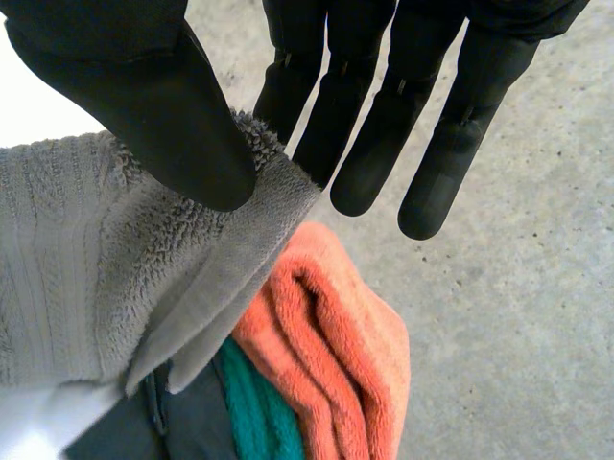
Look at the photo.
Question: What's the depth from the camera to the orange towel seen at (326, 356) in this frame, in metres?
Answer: 0.232 m.

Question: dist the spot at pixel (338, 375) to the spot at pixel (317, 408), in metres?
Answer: 0.025 m.

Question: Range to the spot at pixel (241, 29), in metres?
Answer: 0.605 m.

